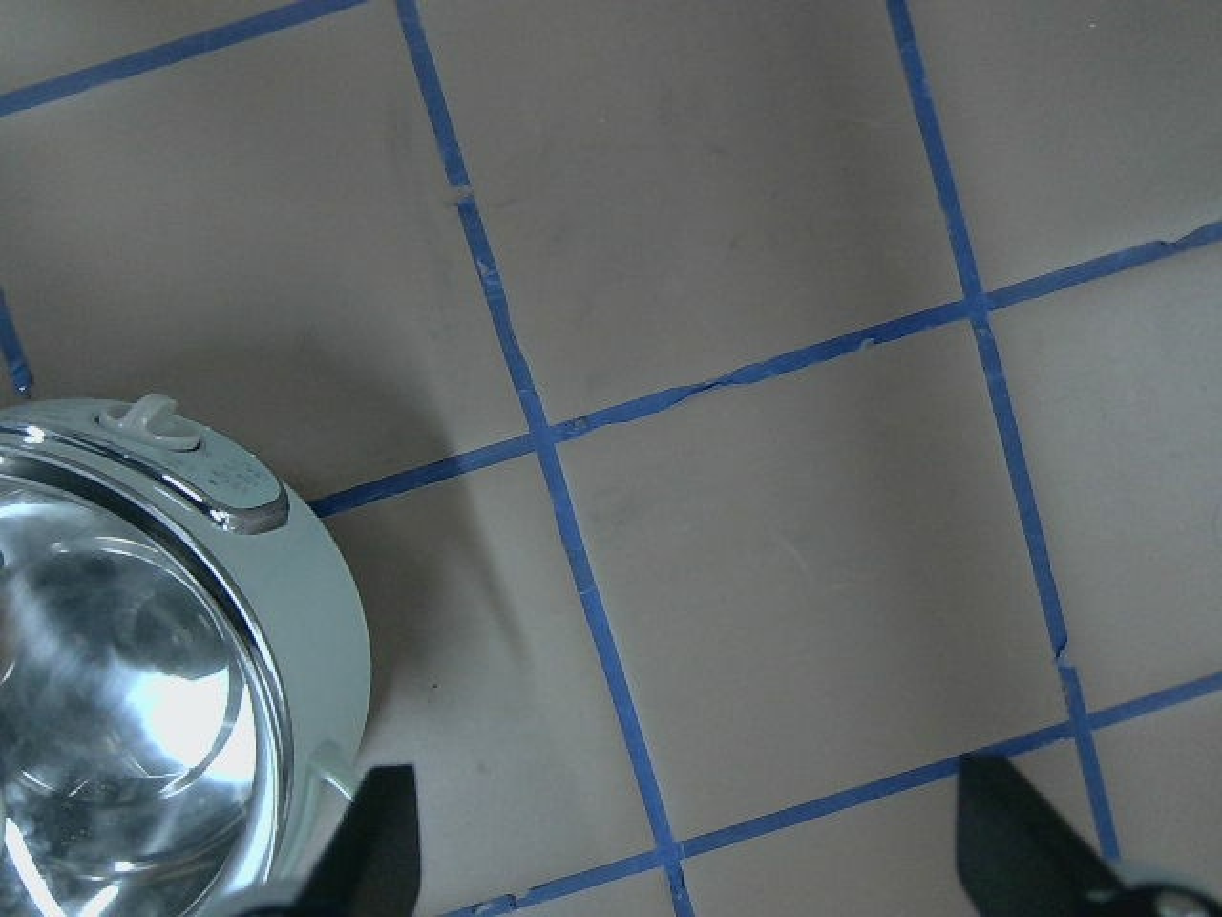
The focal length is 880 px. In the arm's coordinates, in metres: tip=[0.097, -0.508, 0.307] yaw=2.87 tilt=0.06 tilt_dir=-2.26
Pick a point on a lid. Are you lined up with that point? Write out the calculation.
Lid: pixel (138, 749)
Going straight down, the gripper lands at: (626, 548)
Gap right in the picture: about -0.239 m
Gap up in the picture: about -0.087 m
Picture right, in the arm's axes = (cos(yaw), sin(yaw)) = (cos(2.87), sin(2.87)) = (-0.963, 0.268)
Picture up, in the arm's axes = (-sin(yaw), cos(yaw)) = (-0.268, -0.963)
Move = gap right * picture right + gap up * picture up = -0.239 * (-0.963, 0.268) + (-0.087) * (-0.268, -0.963) = (0.253, 0.020) m
Target = tip + move = (0.097, -0.508) + (0.253, 0.020) = (0.350, -0.488) m
Length of the move = sqrt(0.253^2 + 0.020^2) = 0.254 m
Lined up (within 0.02 m)? 0.254 >= 0.02, so no
